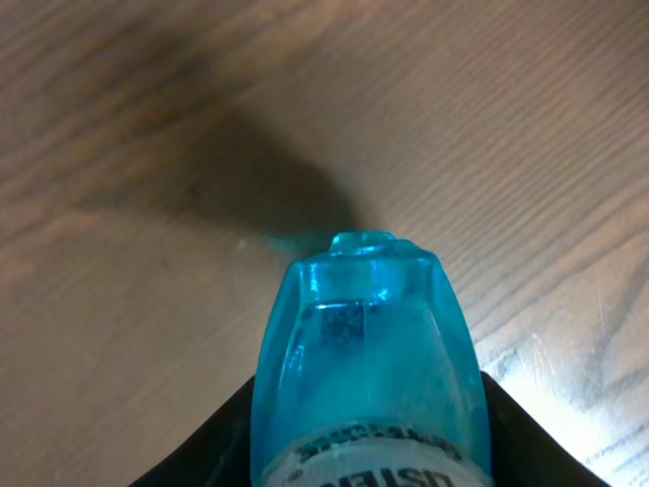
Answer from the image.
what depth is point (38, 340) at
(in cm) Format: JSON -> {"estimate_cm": 22.0}
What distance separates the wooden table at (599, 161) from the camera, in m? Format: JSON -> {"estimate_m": 0.209}
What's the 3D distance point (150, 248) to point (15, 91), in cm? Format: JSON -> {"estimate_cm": 9.5}
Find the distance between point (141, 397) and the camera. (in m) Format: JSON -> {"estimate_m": 0.220}
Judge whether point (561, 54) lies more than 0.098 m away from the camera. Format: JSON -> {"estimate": true}
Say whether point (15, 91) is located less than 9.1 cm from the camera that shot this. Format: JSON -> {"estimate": false}
